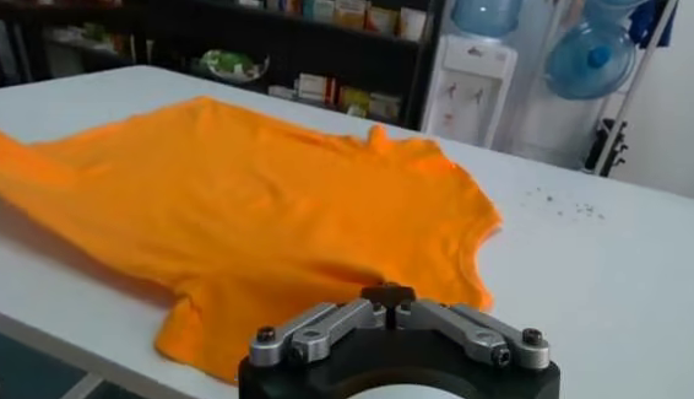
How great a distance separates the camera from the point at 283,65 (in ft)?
6.909

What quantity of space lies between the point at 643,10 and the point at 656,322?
4.565 feet

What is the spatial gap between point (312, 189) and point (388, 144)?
7.63 inches

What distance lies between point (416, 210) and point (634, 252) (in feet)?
0.881

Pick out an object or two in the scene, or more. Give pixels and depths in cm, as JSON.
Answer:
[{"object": "cloth", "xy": [239, 200], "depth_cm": 46.1}]

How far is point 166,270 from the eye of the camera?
335 millimetres

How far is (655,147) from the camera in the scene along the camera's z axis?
1.714m

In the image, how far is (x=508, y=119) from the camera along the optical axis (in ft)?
6.039

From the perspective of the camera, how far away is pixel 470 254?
1.336 feet

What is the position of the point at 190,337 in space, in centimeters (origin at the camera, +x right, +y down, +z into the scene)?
(-10.8, 9.5, 28.7)

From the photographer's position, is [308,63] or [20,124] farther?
[308,63]

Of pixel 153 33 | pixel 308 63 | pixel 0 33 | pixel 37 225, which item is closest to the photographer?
pixel 37 225

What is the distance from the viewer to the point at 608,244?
47.9 centimetres

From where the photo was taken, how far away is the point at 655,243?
496mm

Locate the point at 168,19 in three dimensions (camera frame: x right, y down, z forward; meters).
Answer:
(-0.961, -0.973, 2.224)

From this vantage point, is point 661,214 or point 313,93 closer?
point 661,214

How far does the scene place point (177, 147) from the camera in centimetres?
56.0

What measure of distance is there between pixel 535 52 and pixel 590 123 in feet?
1.335
